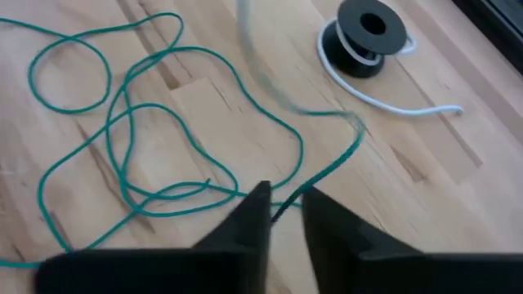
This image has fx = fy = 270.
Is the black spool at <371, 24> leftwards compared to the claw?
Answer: no
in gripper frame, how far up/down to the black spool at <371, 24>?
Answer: up by 78 millimetres
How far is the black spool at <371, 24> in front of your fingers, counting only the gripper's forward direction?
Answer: 173 millimetres
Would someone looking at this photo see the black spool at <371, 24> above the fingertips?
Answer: yes
